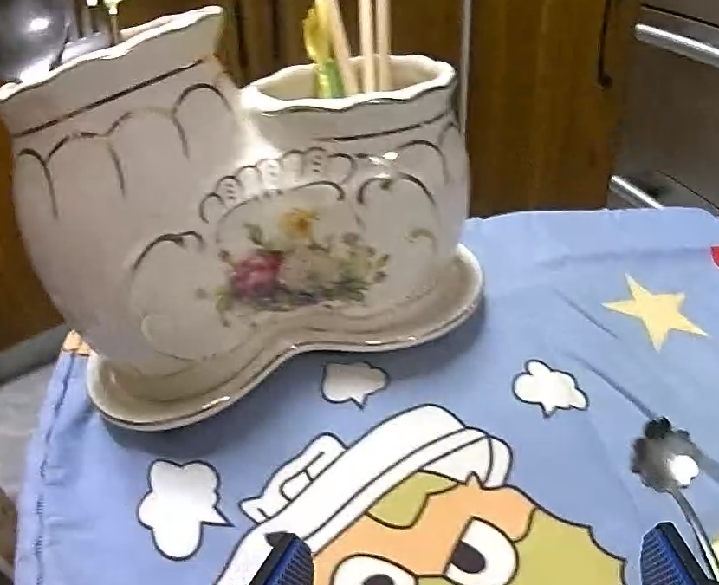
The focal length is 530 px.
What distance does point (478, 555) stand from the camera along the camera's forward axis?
155 millimetres

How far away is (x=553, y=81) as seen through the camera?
30.13 inches

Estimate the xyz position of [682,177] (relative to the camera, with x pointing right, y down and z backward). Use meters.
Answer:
(0.380, -0.160, -0.559)

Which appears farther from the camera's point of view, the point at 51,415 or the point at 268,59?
the point at 268,59

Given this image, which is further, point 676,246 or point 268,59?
point 268,59

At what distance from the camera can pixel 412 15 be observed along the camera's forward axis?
95.3cm

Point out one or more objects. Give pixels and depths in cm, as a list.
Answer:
- white ceramic two-pot utensil holder [244, 210]: 17.3 cm
- spoon [669, 475]: 16.5 cm

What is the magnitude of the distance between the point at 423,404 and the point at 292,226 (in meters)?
0.088

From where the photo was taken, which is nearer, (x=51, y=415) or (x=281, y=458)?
(x=281, y=458)

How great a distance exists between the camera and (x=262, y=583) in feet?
0.302

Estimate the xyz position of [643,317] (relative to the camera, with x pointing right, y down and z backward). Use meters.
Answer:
(0.140, 0.009, -0.239)

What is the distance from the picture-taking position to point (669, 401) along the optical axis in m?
0.194

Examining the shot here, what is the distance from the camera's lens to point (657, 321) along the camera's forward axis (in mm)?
236

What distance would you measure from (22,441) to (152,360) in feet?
3.330

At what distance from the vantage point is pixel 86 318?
0.172 meters

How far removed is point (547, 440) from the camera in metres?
0.187

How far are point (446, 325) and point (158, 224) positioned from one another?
0.400 feet

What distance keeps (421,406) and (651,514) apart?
0.099 metres
